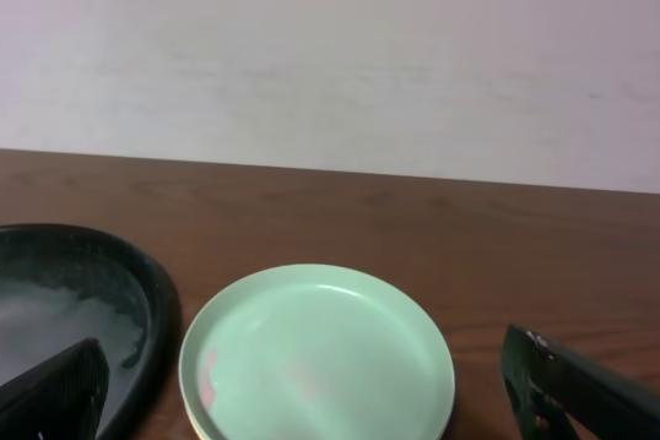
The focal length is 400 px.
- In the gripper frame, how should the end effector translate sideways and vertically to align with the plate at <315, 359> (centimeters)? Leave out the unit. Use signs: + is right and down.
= 1.7, 14.9
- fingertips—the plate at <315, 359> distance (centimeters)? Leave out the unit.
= 21.6
